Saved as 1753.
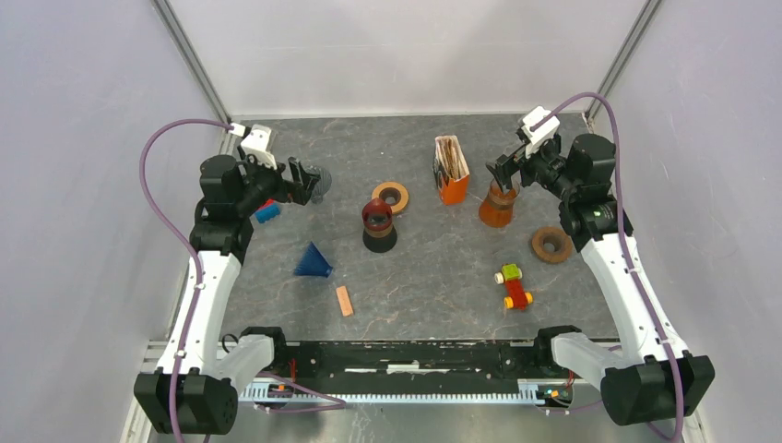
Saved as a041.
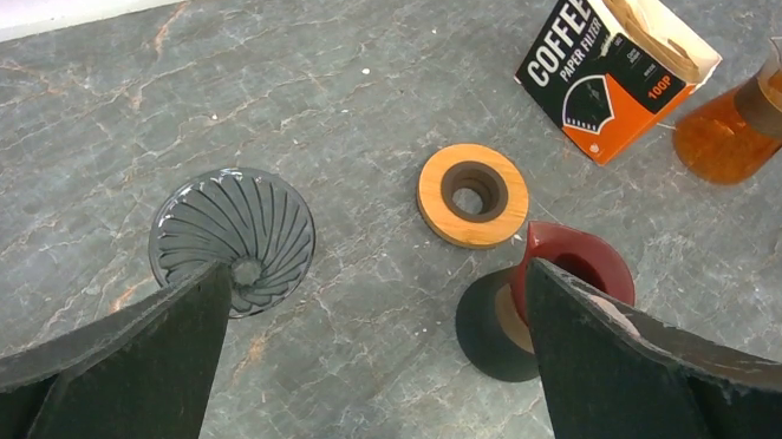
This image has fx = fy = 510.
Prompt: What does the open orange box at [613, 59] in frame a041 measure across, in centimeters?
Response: 13.6

